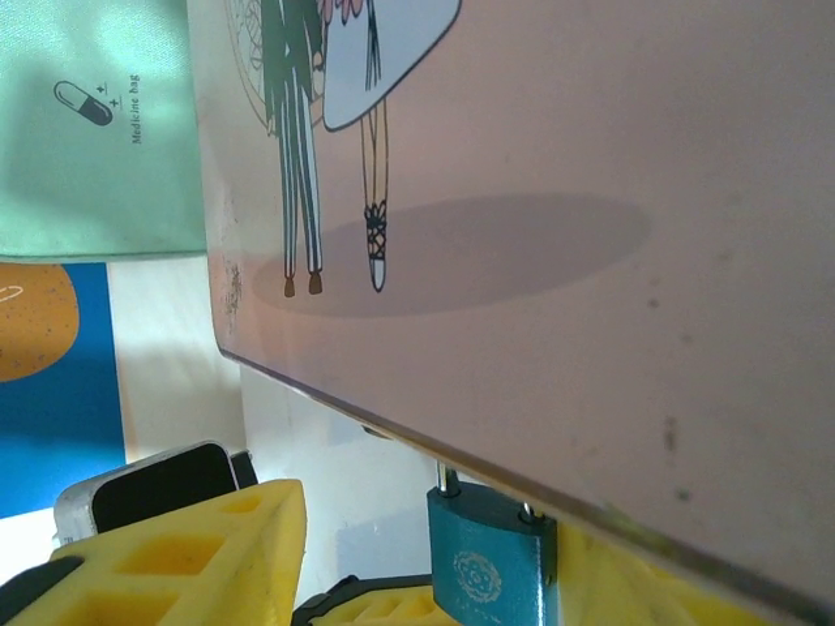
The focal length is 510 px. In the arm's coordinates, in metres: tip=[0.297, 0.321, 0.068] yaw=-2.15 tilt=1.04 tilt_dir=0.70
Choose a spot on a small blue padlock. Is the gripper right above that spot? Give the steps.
Small blue padlock: at (493, 548)
Where the gripper would land: (424, 495)
Error right in the picture ≈ 0.017 m
Error up in the picture ≈ -0.002 m
Picture right, in the arm's axes = (cos(yaw), sin(yaw)) = (cos(-2.15), sin(-2.15)) = (-0.547, -0.837)
Picture up, in the arm's axes = (-sin(yaw), cos(yaw)) = (0.837, -0.547)
Move = error right × picture right + error up × picture up = 0.017 × (-0.547, -0.837) + (-0.002) × (0.837, -0.547) = (-0.011, -0.013) m
Goal = tip + move = (0.297, 0.321) + (-0.011, -0.013) = (0.286, 0.308) m
Distance to move = √((-0.011)² + (-0.013)²) = 0.017 m
Lined up (within 0.02 m)? 0.017 < 0.02, so yes
